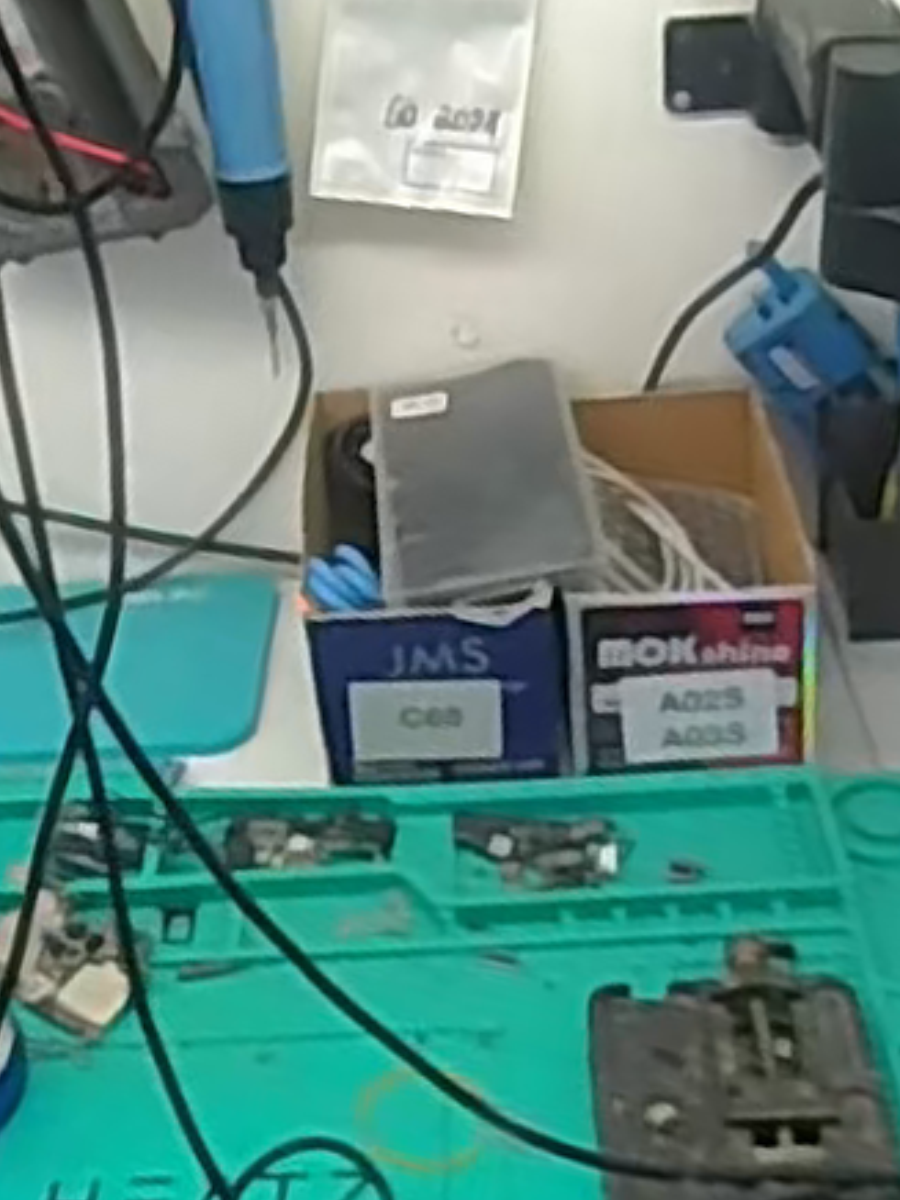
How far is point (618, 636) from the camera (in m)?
0.737
